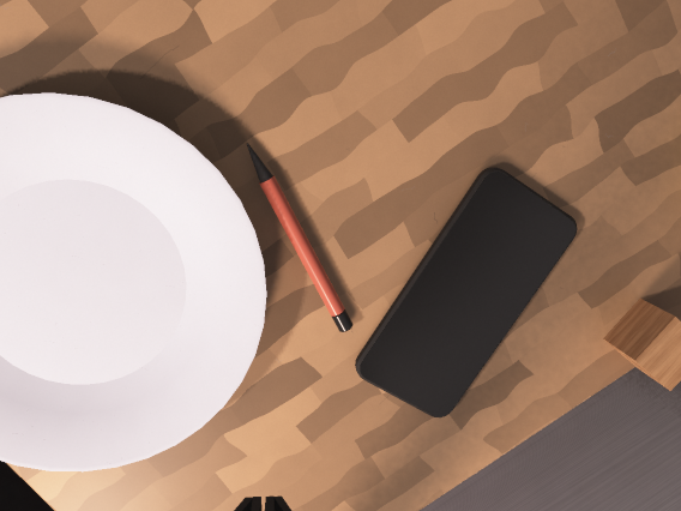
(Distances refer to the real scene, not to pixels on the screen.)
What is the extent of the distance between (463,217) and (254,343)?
0.147 m

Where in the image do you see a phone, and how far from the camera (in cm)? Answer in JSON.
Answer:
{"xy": [465, 293], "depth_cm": 40.8}

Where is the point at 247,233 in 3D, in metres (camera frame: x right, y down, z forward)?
(-0.052, -0.012, 0.360)

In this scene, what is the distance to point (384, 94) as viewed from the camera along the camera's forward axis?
0.377 meters

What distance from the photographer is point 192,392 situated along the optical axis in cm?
38.6

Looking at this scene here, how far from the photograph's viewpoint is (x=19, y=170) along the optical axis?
34.8 cm

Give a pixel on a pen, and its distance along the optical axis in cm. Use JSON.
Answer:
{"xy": [301, 244], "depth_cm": 38.1}

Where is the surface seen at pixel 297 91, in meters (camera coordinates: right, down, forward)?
(-0.024, -0.093, 0.368)

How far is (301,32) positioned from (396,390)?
22.7 cm

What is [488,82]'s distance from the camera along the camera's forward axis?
385mm

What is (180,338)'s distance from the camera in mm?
388

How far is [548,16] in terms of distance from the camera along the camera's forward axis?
15.00 inches

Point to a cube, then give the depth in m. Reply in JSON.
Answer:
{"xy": [656, 343], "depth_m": 0.407}

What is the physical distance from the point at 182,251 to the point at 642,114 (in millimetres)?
294

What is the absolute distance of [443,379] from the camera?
0.421m

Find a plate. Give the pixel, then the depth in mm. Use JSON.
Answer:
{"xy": [68, 282], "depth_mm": 370}

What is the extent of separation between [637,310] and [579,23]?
189mm

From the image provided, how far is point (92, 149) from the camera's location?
347mm
